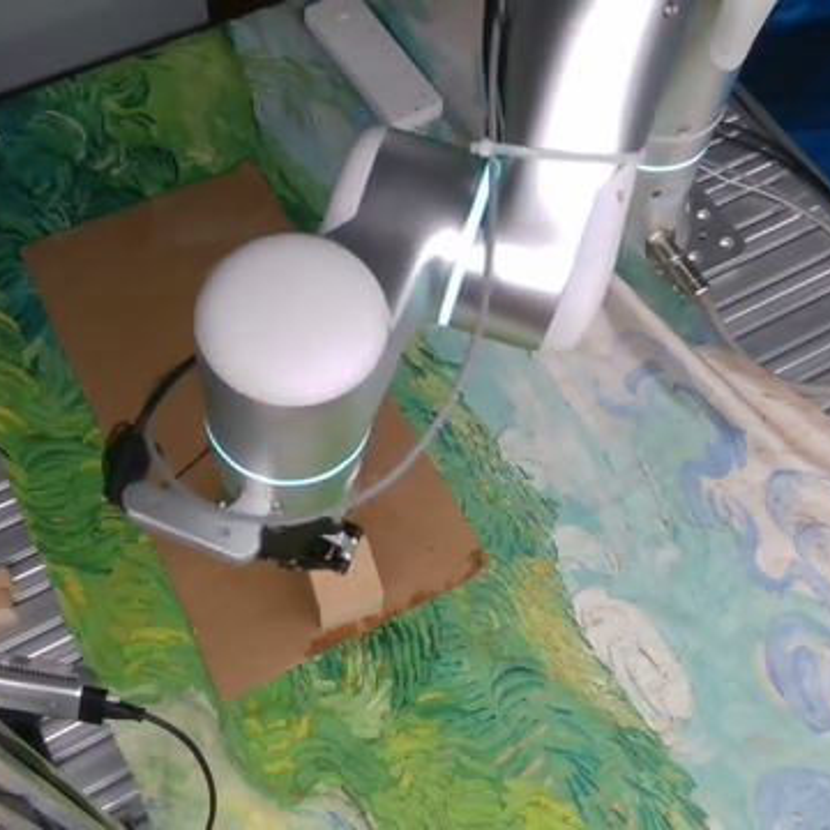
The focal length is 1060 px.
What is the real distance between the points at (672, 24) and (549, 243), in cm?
12.9
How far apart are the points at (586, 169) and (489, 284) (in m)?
0.08
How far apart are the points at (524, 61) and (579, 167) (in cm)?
6.3
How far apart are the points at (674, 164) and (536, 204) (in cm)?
57.3
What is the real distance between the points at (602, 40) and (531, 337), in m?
0.16
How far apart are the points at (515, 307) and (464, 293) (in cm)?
2.9
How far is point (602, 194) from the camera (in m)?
0.57
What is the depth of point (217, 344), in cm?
48.0
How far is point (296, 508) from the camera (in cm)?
64.8
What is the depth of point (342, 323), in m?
0.48
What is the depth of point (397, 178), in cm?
57.1
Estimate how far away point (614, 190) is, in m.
0.57
